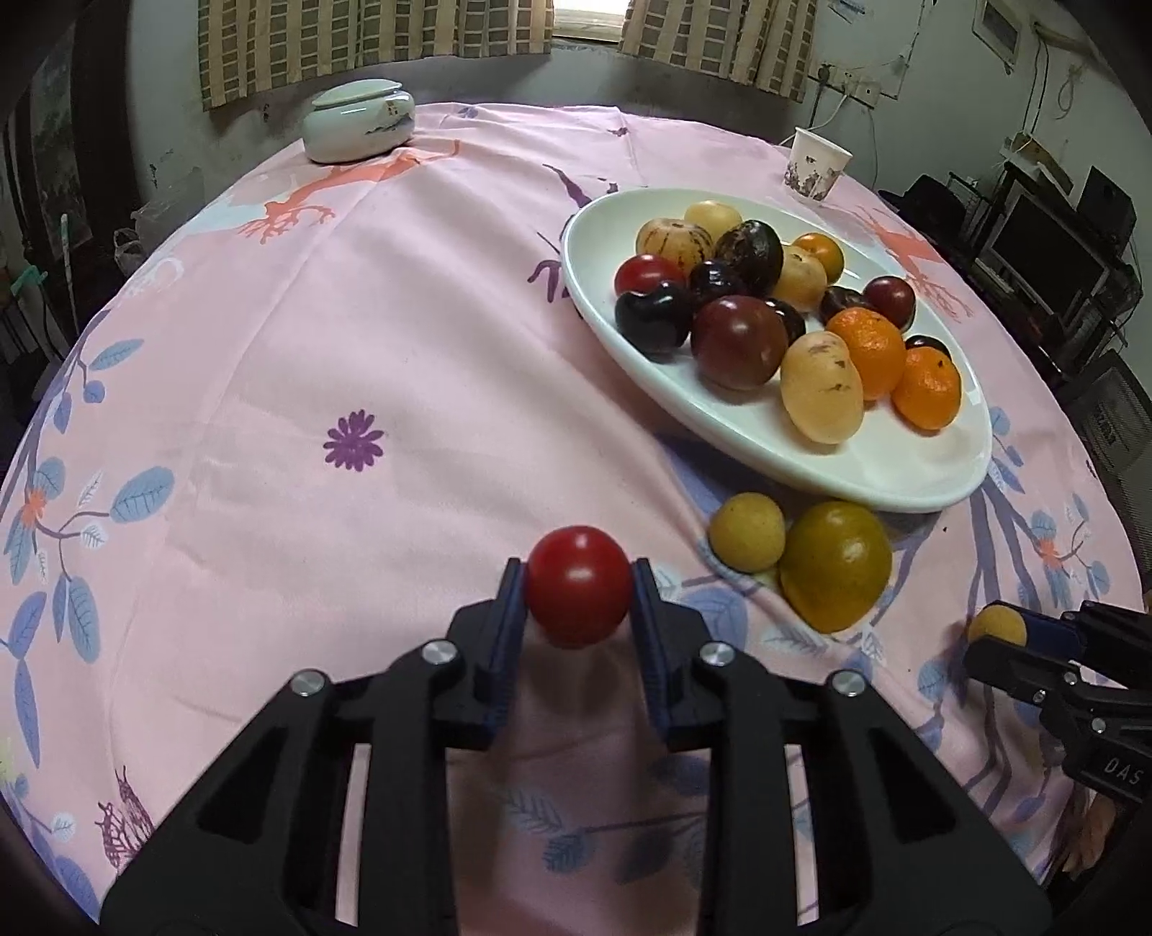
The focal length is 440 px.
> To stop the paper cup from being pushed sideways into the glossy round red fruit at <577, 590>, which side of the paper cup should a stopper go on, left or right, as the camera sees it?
left
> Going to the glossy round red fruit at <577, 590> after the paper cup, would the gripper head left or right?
left
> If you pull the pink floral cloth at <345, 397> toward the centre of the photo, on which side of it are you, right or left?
right
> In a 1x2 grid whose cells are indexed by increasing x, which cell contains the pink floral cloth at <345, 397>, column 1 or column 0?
column 0
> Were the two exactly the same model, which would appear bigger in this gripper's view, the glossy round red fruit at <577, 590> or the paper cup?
the glossy round red fruit
